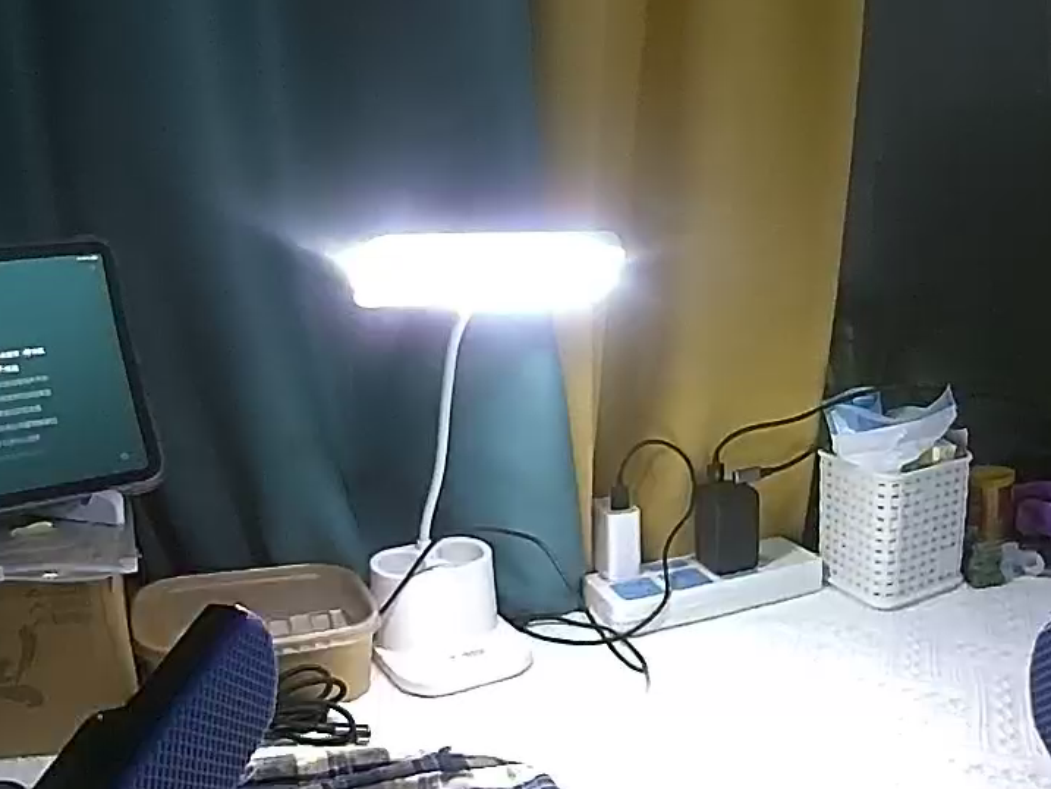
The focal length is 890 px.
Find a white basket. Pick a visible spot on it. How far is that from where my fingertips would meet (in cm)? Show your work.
Where the fingertips would meet: at (659, 593), depth ≈ 13.1 cm
White basket: at (893, 531), depth ≈ 67.0 cm
Forward = object depth − fingertip depth = 67.0 − 13.1 = 53.9 cm
Right of the fingertips ≈ 18.1 cm
Down from the fingertips ≈ 9.8 cm
Straight-line distance = √(forward² + right² + down²) = √(53.9² + 18.1² + 9.8²) = 57.7 cm
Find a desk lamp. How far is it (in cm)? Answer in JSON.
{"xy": [444, 637], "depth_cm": 59.9}
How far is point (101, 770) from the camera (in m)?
0.070
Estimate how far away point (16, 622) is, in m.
0.395
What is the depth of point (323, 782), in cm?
35.8
